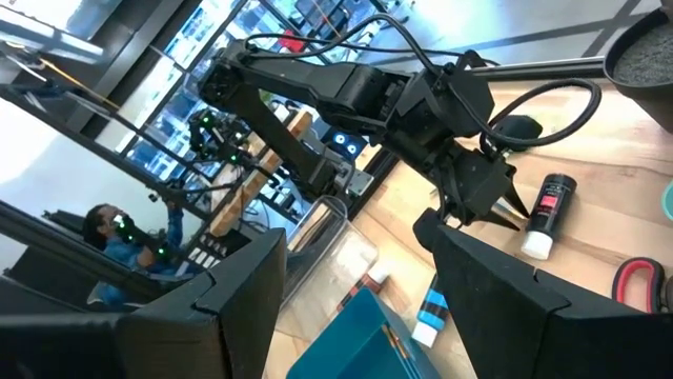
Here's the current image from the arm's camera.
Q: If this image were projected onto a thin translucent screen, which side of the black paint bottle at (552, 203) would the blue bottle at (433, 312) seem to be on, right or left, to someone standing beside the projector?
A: left
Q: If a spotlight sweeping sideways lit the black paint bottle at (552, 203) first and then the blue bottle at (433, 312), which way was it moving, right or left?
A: left
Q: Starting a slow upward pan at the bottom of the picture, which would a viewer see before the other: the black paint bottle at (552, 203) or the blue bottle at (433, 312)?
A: the blue bottle
